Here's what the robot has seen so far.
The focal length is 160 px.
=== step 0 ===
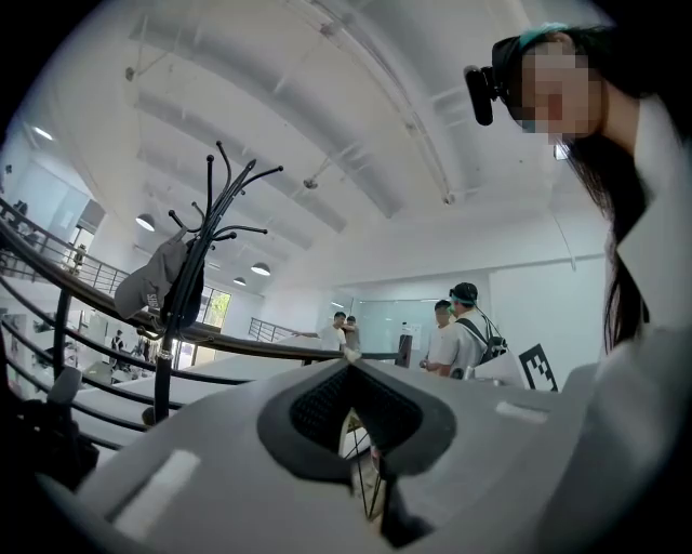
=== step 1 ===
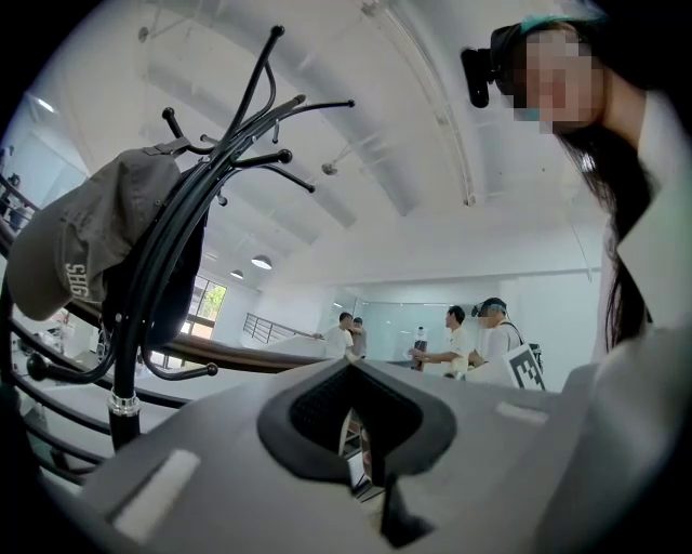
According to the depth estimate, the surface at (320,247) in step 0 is four hundred sixty-eight centimetres from the camera.
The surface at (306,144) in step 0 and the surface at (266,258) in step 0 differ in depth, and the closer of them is the surface at (306,144) in step 0.
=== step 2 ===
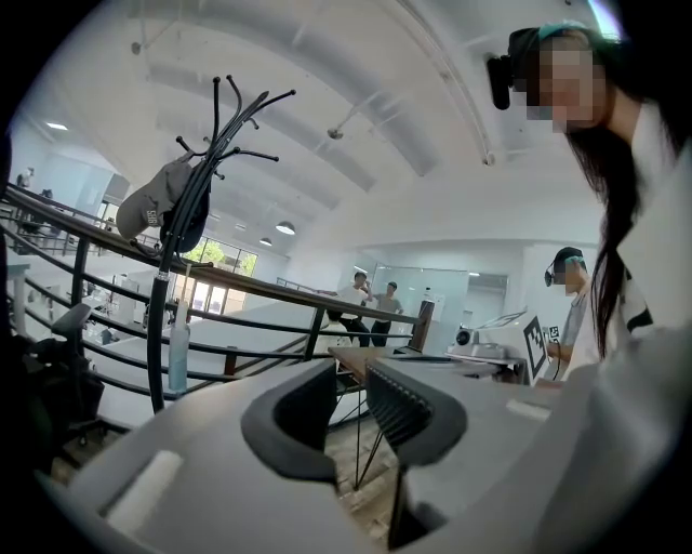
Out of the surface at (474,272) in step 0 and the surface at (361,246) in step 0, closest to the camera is the surface at (474,272) in step 0.
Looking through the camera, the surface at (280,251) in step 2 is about six hundred twenty-seven centimetres away.
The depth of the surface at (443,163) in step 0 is one hundred ninety centimetres.
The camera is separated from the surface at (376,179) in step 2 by three hundred forty-four centimetres.
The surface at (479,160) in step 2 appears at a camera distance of one hundred ninety-four centimetres.
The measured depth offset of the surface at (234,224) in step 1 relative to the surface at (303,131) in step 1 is two hundred twelve centimetres.
